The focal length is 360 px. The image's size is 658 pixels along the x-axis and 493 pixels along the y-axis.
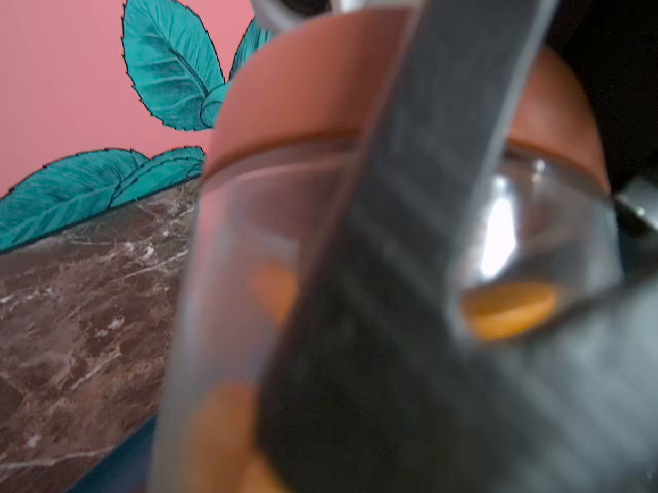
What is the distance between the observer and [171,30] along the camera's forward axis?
1.831 ft

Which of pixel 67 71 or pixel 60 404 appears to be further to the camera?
pixel 67 71

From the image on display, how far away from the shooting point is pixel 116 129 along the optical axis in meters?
0.56

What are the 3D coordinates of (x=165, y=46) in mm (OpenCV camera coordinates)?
(-233, -277, 560)

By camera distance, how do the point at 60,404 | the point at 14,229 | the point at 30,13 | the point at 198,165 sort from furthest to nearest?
the point at 198,165 > the point at 14,229 > the point at 30,13 > the point at 60,404

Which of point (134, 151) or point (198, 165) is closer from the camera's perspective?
point (134, 151)

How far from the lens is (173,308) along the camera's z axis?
43.2cm

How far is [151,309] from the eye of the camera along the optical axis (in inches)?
16.91

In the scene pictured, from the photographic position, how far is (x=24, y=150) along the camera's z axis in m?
0.48

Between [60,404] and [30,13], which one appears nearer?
[60,404]

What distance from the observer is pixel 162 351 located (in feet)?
1.28

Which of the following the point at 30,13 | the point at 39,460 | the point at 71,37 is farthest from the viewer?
the point at 71,37

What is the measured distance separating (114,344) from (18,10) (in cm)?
34.8

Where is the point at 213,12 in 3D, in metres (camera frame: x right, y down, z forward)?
(-0.180, -0.353, 0.597)

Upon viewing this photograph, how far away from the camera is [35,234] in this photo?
0.53 metres

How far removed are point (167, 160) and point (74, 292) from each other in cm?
26.9

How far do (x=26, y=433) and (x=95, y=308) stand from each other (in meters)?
0.12

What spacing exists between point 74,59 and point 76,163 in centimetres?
12.4

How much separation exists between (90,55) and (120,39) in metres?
0.04

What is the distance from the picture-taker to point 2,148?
0.47 m

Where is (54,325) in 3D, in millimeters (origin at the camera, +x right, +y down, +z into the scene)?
(-260, 70, 404)

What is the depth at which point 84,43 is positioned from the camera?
19.15 inches

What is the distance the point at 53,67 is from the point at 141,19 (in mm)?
124
